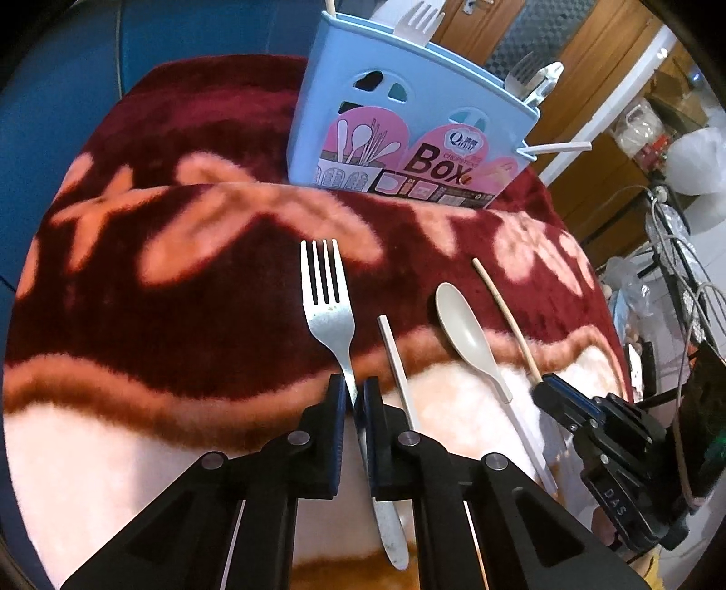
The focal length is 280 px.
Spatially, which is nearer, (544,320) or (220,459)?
(220,459)

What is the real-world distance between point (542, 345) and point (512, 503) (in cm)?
16.5

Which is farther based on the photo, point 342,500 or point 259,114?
point 259,114

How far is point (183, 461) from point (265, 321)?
0.075 m

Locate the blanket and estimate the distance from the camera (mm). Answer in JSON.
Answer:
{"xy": [191, 282], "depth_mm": 120}

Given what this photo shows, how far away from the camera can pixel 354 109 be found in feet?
0.406

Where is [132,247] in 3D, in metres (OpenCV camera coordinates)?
(-0.123, -0.035, 0.114)

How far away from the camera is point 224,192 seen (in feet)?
0.475

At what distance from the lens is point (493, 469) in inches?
2.40

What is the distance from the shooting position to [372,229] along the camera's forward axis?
0.547 ft

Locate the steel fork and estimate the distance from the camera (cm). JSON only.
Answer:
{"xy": [325, 295], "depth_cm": 13.8}

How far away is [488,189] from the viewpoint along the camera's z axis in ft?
0.678

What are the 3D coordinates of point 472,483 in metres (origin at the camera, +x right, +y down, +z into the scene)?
(0.032, 0.048, 0.062)

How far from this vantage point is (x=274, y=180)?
0.183 meters

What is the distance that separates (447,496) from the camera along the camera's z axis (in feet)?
0.177

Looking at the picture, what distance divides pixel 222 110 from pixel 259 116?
3.8 centimetres

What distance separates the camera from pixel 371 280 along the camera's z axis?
150 millimetres

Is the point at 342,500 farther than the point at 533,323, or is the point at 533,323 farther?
the point at 533,323

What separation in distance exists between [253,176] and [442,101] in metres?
0.139
